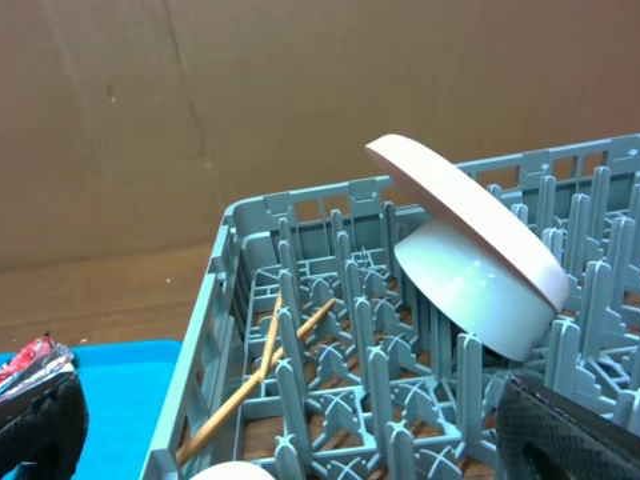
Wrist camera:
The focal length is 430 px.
From where the picture was taken, point (238,82) is about 539 mm away.
In the comparison between point (160,359) and point (83,432), the closer to the camera is point (83,432).
From where the picture was taken, point (54,262) is about 643 mm away.
The Euclidean distance from point (238,82) to point (531,392) measures 527 mm.
In this image, point (324,83) is behind point (531,392) by roughly 457 mm.
Relative to the camera, point (276,132) sits at a depth of 569 mm.
